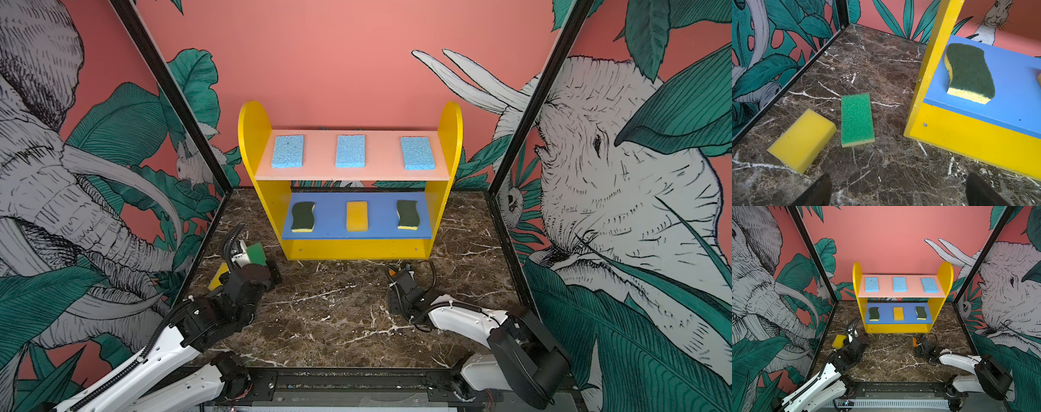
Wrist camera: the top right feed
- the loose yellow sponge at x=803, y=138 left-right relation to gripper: Left.
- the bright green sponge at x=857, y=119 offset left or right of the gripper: 0.086 meters to the left.
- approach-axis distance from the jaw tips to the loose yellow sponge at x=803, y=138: 0.166 meters.
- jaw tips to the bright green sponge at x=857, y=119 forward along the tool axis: 0.221 meters.
